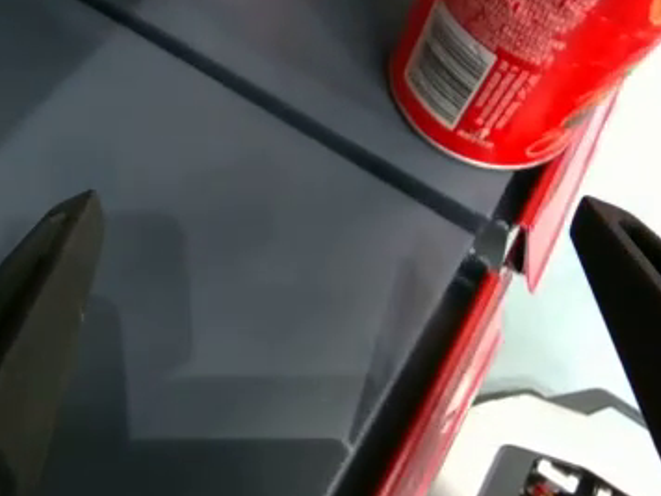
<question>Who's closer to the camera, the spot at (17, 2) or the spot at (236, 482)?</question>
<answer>Should be the spot at (236, 482).</answer>
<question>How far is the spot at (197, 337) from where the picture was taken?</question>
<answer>I'd say 16.7cm.</answer>
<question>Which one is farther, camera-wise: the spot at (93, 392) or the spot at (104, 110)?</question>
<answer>The spot at (104, 110) is further away.</answer>
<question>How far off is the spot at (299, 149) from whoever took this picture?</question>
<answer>Estimated at 19.6cm.</answer>
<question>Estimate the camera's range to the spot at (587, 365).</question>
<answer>The spot at (587, 365) sits about 115.1cm away.</answer>
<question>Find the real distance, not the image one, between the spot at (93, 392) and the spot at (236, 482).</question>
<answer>roughly 4.4cm</answer>
